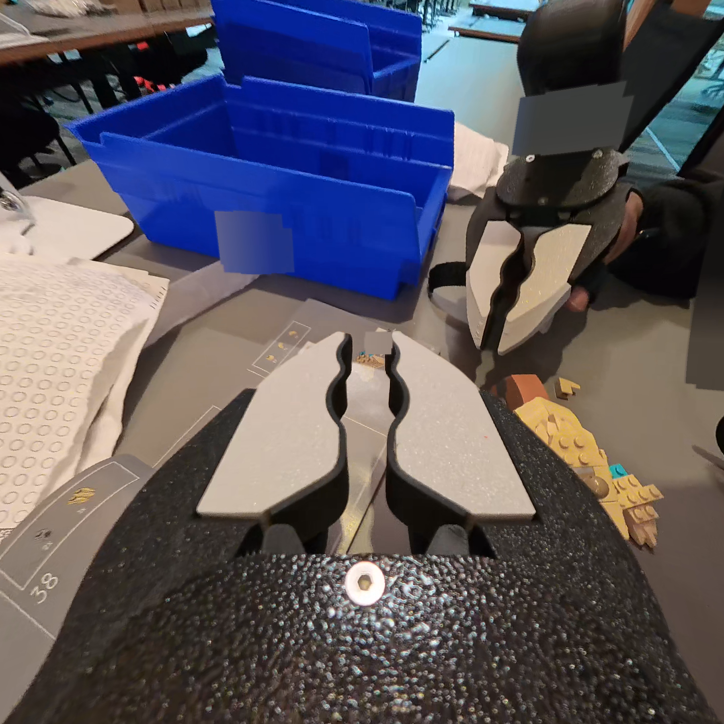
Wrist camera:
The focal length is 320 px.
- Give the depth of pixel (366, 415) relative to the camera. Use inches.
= 8.8
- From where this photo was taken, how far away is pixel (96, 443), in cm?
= 20.4
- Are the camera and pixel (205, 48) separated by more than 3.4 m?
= Nope
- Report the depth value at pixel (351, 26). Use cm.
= 44.4
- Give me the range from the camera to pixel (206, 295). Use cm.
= 27.8
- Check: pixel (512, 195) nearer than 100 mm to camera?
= Nope
